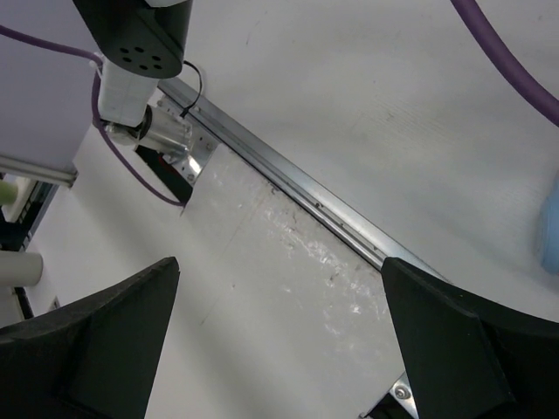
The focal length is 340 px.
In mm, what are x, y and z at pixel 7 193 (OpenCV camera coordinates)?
(-785, -53, 964)

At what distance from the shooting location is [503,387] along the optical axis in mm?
70

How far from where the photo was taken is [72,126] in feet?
2.498

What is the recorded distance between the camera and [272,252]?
46.3 cm

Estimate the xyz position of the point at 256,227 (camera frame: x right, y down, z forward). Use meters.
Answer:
(-0.039, 0.022, 0.485)

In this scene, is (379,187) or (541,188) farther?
(379,187)

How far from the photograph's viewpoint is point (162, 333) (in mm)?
131

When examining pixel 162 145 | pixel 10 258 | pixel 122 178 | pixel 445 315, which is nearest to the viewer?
pixel 445 315

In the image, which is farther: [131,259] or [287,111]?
[131,259]

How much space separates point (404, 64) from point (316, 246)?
0.245m

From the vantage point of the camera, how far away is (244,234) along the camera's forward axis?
19.45 inches

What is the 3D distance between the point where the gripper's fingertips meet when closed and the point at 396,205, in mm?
273

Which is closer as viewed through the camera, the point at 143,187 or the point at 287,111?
the point at 287,111

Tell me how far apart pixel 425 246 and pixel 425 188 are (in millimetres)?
64

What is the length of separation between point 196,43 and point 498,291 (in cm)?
61.9

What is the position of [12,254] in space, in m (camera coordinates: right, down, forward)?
(-0.620, 0.097, 0.776)

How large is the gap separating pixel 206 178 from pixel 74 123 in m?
0.424

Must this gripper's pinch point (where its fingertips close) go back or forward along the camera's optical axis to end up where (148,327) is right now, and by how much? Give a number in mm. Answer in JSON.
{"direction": "back", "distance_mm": 31}

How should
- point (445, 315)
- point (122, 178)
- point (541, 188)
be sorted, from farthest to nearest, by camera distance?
point (122, 178) → point (541, 188) → point (445, 315)

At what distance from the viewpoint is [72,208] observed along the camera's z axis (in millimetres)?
776

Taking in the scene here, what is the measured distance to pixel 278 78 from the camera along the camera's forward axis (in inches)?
20.23

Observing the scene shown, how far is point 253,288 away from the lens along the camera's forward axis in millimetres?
471

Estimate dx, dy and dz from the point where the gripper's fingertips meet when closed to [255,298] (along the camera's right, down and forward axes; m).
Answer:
(-0.036, 0.094, 0.318)

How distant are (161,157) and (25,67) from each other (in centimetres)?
32.0

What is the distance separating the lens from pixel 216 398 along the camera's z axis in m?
0.476

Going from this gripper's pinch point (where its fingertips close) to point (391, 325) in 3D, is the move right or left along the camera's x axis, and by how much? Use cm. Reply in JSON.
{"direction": "right", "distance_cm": 11.7}

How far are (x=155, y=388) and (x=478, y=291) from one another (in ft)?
1.614
